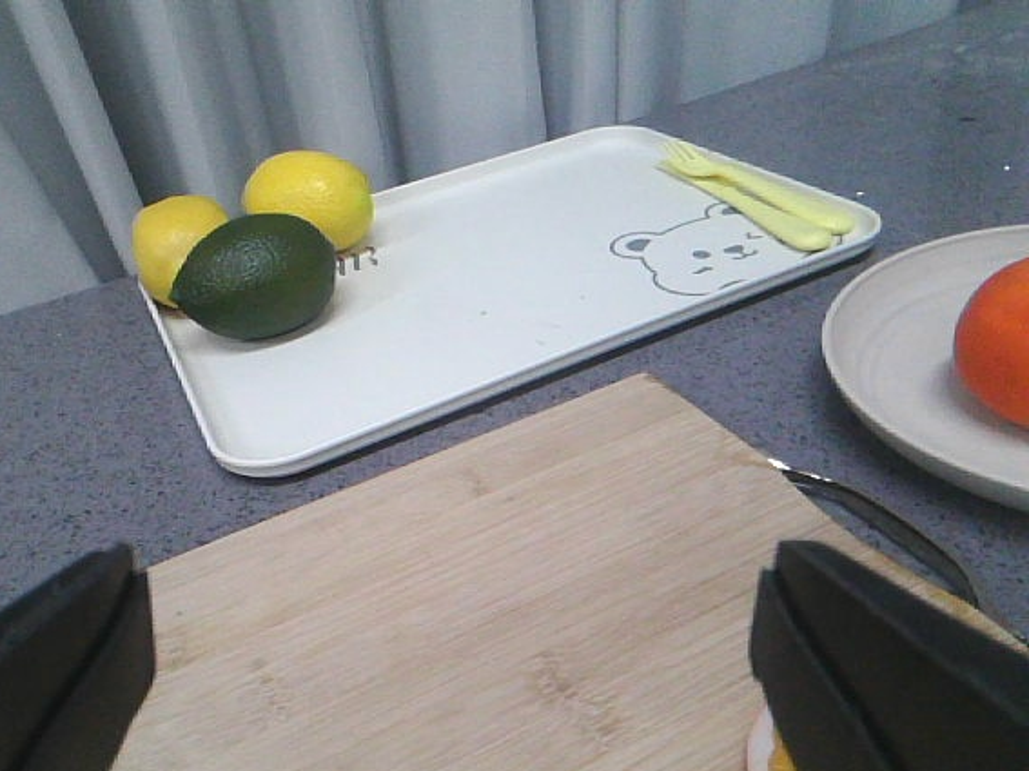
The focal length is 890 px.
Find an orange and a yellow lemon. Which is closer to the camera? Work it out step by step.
Orange: at (989, 343), depth ≈ 33.7 cm
Yellow lemon: at (322, 189), depth ≈ 52.5 cm
Compare the depths: 33.7 < 52.5
Closer to the camera: orange
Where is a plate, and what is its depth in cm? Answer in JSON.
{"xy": [890, 325], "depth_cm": 40.5}
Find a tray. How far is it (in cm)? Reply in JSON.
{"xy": [510, 267], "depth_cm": 51.9}
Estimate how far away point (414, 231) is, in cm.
58.1
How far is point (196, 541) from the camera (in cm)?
36.0
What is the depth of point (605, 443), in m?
0.352
